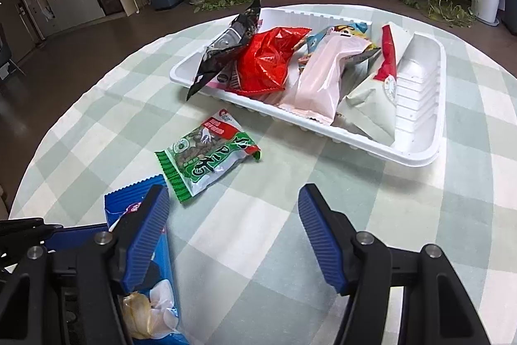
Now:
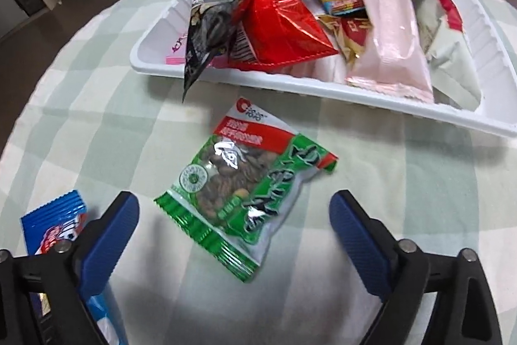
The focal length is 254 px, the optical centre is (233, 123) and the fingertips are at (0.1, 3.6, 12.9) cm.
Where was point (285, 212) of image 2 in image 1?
[221, 174]
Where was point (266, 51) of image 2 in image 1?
[246, 83]
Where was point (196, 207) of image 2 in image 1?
[175, 160]
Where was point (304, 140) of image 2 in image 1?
[244, 135]
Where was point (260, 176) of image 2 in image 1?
[213, 149]
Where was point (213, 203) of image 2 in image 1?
[184, 159]
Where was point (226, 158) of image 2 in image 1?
[202, 138]
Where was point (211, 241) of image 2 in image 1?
[174, 178]
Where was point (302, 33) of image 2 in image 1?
[265, 74]
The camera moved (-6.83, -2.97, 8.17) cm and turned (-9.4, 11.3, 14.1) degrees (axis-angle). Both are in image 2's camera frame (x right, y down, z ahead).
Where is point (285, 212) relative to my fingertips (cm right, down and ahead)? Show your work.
In image 1: (221, 174)
Lens distortion: small
Without the rotation = (221, 174) rotated by (9.4, -11.3, -14.1) degrees = (179, 140)
Parallax in x = 179 − 285 = -106 px
Pixels from centre = 179 − 233 = -54 px
Depth = (focal length × move right − pixels from centre × move ahead) ÷ parallax = (254 × (-6.83) − (-54) × 8.17) ÷ (-106) = (-1734.82 − (-441.18)) ÷ (-106) = -1293.64 ÷ (-106) = 12.2 cm
Right of the camera ≈ 2.7 cm
Down from the camera ≈ 4.5 cm
From the fingertips = (right, down, depth) − fingertips = (2.7, 4.5, 12.2) − (0.1, 3.6, 12.9) = (2.6, 0.9, -0.7) cm
Is that point where the fingertips would close? maybe
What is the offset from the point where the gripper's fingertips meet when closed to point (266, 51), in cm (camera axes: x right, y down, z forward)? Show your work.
In image 1: (246, 83)
Lens distortion: small
Without the rotation = (246, 83) rotated by (9.4, -11.3, -14.1) degrees = (179, 42)
Parallax in x = 179 − 266 = -87 px
Pixels from centre = 179 − 233 = -54 px
Depth = (focal length × move right − pixels from centre × move ahead) ÷ parallax = (254 × (-6.83) − (-54) × 8.17) ÷ (-87) = (-1734.82 − (-441.18)) ÷ (-87) = -1293.64 ÷ (-87) = 14.9 cm
Right of the camera = (x − centre x) × depth ÷ focal length = (266 − 233) × 14.9 ÷ 254 = 1.9 cm
Down from the camera = (y − centre y) × depth ÷ focal length = (51 − 123) × 14.9 ÷ 254 = -4.2 cm
From the fingertips = (right, down, depth) − fingertips = (1.9, -4.2, 14.9) − (0.1, 3.6, 12.9) = (1.8, -7.8, 2.0) cm
Is that point where the fingertips would close? no
